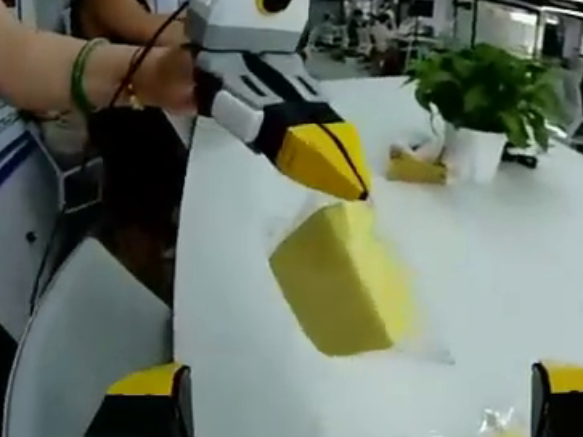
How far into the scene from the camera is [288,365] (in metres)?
0.381

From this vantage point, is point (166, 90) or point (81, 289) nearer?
point (166, 90)

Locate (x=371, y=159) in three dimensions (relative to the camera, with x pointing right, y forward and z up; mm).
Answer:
(201, 834, 150)

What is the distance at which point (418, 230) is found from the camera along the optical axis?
0.573m

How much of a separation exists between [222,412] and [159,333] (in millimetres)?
151

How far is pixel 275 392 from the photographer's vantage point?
1.151 feet

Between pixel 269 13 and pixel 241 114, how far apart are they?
7.5 centimetres

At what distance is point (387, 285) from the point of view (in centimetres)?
18.5

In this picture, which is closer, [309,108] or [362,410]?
[309,108]

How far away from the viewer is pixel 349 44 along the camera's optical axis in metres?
5.305

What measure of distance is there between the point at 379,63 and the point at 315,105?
5754 millimetres

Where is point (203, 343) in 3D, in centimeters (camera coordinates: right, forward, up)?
(-12.3, 42.0, -16.2)

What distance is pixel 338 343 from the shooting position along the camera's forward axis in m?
0.200

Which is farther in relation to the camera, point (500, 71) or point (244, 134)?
point (500, 71)

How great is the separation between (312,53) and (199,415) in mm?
5884

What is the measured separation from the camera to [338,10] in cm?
505.7

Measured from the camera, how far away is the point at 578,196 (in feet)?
1.979
